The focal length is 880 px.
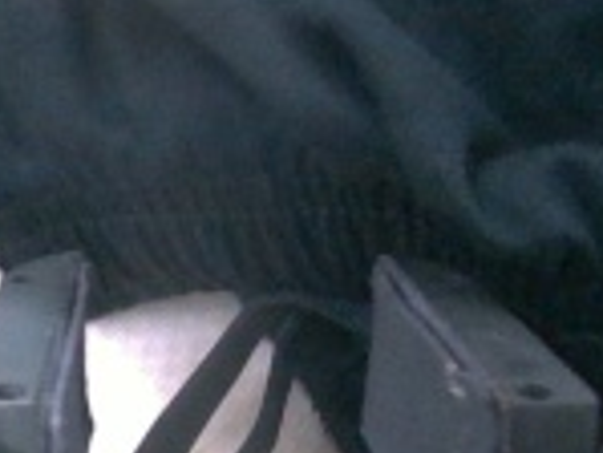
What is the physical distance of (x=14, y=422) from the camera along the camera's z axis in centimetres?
6.9

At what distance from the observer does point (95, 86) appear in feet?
0.365

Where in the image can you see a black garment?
[592, 70]

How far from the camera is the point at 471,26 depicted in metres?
0.103

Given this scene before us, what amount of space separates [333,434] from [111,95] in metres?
0.052

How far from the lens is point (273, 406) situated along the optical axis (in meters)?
0.113

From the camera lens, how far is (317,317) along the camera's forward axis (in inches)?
4.20

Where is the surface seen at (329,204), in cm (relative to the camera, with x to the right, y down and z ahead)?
(0.3, -0.2, 10.3)

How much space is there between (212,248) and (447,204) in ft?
0.102

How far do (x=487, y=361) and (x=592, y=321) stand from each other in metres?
0.023

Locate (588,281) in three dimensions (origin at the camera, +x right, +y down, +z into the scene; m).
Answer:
(0.029, 0.006, 0.096)

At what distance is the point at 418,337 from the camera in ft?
0.285

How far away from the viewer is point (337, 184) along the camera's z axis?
3.96 inches

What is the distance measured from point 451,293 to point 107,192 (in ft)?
0.148

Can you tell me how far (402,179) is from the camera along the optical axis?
9.8cm
